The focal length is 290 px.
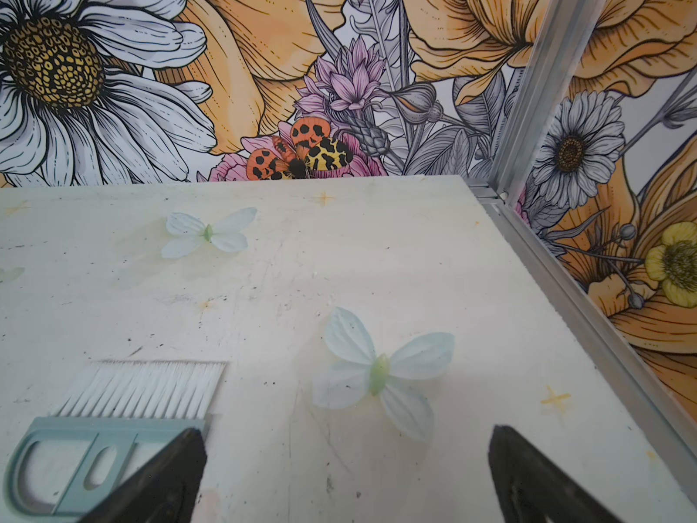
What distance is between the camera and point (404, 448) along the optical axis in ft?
0.584

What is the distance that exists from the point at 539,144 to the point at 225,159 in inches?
17.15

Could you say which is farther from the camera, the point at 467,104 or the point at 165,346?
the point at 467,104

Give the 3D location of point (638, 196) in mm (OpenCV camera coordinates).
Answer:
(276, -58, 284)

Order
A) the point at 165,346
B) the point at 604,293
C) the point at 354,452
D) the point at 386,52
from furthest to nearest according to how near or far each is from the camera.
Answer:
the point at 386,52
the point at 604,293
the point at 165,346
the point at 354,452

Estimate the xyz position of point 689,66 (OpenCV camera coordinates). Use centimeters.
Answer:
(27.5, -14.7, 24.7)

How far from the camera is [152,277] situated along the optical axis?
0.280 meters

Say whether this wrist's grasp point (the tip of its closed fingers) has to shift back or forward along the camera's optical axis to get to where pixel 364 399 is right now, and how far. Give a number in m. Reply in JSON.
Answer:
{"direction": "forward", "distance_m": 0.108}

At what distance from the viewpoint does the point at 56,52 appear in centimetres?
32.8

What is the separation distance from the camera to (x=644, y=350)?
277mm

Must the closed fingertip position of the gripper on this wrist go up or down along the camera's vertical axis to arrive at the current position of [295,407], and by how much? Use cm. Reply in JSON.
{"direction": "down", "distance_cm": 3.8}

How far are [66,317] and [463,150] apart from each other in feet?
1.632

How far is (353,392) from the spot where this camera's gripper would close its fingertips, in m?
0.116

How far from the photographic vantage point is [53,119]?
366 millimetres

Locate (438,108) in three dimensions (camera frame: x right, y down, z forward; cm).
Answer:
(12.0, -19.1, 40.4)

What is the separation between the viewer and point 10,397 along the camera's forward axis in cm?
19.6

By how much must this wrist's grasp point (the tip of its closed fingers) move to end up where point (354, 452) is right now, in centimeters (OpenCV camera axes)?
(0.6, 5.6, 8.4)

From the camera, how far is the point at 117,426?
0.184 meters

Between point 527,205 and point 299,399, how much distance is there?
41.5cm

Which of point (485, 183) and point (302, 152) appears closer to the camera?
point (302, 152)

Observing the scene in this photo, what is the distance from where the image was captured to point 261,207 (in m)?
0.370

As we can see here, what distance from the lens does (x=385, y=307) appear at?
0.258m

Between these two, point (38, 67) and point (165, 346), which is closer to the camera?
point (165, 346)

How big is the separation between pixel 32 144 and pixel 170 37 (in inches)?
9.27

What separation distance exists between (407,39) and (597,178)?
25.7 centimetres

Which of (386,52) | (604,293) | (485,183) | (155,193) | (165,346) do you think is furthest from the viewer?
(485,183)

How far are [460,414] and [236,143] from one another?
39.7cm
